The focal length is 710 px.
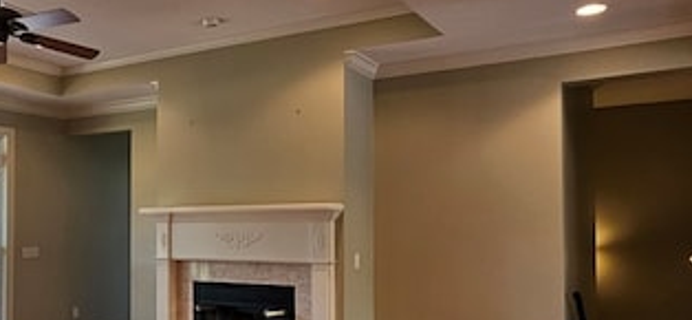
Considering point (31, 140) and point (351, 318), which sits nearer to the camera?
point (351, 318)

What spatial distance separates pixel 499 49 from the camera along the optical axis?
5.42 metres

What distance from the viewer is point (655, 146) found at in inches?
309

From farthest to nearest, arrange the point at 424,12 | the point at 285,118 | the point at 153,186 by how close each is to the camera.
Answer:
the point at 153,186 → the point at 285,118 → the point at 424,12

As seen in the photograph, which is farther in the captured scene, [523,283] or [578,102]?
[578,102]

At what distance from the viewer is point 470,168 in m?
5.49

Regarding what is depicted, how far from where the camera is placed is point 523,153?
5.36 meters

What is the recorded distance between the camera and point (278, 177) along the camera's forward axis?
5.42 m

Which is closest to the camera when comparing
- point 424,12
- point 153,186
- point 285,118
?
point 424,12

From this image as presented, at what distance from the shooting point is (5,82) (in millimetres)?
6053

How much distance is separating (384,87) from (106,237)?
3944 millimetres

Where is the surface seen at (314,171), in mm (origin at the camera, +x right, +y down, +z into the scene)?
(-253, 86, 5307)

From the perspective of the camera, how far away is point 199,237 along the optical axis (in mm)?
5528

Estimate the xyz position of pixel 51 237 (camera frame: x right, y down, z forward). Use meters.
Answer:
(-3.14, 0.81, 7.13)

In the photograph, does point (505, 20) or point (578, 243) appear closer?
point (505, 20)

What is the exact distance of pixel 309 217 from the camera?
513 cm

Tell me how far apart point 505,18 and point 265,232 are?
2205 mm

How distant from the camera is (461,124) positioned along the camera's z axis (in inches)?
218

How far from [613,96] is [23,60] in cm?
576

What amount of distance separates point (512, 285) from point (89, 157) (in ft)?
15.8

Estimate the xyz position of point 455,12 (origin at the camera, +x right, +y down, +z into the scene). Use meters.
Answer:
(0.64, -0.89, 4.55)

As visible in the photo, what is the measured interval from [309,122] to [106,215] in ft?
12.0

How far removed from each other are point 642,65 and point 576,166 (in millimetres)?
1244
